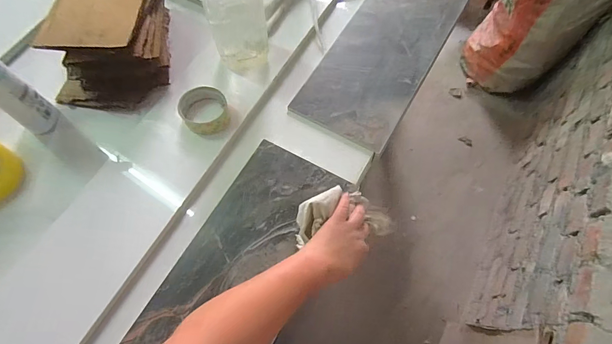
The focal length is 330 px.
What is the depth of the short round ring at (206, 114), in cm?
60.7
